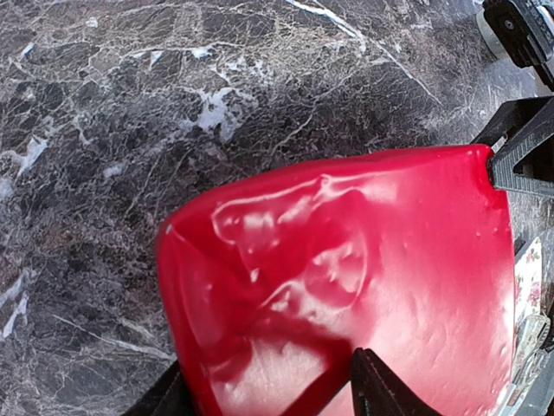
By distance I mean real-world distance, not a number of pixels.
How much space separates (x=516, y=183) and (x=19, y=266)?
0.259 m

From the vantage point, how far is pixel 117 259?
0.385 ft

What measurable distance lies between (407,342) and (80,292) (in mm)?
138

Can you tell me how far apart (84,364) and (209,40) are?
0.567 feet

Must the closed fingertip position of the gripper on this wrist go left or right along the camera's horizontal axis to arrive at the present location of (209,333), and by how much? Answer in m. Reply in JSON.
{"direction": "left", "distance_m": 0.017}

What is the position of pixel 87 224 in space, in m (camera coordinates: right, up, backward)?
(-0.079, -0.007, -0.113)

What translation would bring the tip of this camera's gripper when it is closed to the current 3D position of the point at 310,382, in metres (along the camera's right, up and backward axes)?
(0.010, 0.001, 0.013)

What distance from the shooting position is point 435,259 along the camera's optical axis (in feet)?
0.347

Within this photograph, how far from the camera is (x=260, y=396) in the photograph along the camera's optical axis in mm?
73

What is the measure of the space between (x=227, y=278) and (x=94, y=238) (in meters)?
0.078

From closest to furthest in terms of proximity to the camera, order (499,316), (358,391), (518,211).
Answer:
1. (358,391)
2. (499,316)
3. (518,211)

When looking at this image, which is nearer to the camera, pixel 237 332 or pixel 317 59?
pixel 237 332

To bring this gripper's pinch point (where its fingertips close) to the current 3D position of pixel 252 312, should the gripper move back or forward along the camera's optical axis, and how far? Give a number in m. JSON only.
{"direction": "back", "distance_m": 0.019}

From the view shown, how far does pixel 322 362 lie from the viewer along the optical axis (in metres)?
0.082

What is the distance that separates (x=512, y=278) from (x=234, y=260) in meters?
0.173

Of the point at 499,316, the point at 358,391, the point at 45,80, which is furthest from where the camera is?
the point at 499,316

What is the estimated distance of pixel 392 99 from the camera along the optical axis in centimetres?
18.7

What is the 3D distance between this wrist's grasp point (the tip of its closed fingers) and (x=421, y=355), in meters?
0.062

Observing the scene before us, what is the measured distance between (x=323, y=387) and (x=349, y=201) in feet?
0.196

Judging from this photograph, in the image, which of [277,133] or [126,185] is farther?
[277,133]

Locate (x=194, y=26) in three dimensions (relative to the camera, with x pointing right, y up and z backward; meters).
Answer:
(-0.040, 0.097, -0.134)

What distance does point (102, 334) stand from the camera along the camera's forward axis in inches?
4.42

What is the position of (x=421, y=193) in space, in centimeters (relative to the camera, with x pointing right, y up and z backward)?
(5.8, 0.6, -10.3)

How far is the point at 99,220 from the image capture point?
11.5cm

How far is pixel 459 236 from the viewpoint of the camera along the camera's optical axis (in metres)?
0.114

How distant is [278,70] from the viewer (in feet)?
0.499

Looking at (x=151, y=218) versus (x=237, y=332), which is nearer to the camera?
(x=237, y=332)
